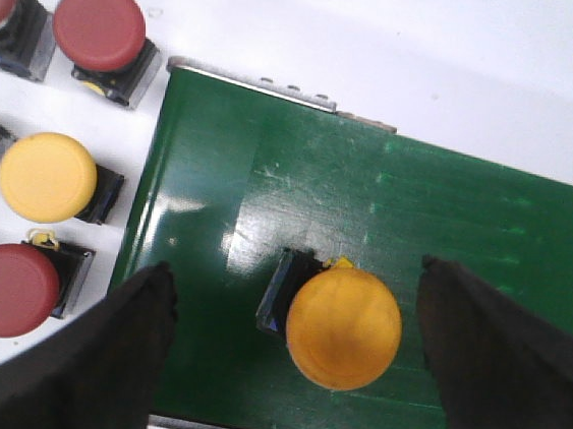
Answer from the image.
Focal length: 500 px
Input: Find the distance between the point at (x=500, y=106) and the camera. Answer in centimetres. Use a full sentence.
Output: Seen from the camera, the point at (x=500, y=106) lies at a depth of 32.9 centimeters.
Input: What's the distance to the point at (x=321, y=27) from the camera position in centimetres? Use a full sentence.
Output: From the lens, the point at (x=321, y=27) is about 31.1 centimeters away.
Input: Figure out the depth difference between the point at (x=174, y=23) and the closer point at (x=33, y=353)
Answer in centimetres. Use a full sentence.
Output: Along the optical axis, the point at (x=174, y=23) lies beyond the point at (x=33, y=353) by 21.8 centimeters.
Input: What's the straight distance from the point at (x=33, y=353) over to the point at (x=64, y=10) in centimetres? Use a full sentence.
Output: The distance of the point at (x=33, y=353) from the point at (x=64, y=10) is about 18.4 centimeters.
